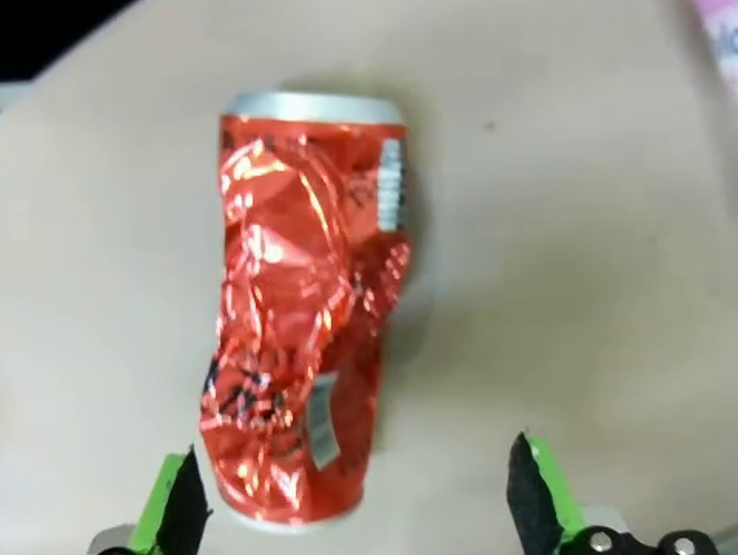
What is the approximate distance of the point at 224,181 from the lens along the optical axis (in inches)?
5.54

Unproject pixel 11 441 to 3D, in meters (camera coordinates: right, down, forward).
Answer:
(-0.187, 0.085, 0.246)

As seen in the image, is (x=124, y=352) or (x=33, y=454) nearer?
(x=124, y=352)

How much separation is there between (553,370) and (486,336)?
1.03 inches

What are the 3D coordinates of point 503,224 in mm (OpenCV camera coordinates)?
(42, -17, 175)

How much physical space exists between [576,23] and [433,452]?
15.3cm

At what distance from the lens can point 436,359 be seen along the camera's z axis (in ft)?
0.619

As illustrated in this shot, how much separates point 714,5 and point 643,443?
0.475 ft

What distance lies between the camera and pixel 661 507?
0.599 feet

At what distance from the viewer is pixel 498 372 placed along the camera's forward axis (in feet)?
0.608

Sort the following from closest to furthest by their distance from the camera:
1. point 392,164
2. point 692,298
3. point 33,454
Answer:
point 392,164 → point 692,298 → point 33,454

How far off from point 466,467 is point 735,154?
143 millimetres

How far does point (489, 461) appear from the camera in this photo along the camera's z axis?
0.193 meters

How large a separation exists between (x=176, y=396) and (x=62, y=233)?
8.3 cm

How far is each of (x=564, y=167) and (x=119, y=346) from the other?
0.181m

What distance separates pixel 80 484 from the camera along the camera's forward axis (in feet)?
0.790

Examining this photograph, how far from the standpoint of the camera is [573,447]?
0.185 metres

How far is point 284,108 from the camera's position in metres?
0.132

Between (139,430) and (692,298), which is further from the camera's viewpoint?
(139,430)

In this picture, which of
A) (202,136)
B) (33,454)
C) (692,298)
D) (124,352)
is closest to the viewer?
(692,298)

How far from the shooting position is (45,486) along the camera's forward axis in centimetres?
24.8

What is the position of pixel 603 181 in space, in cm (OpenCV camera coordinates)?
(7.3, -3.0, 16.5)
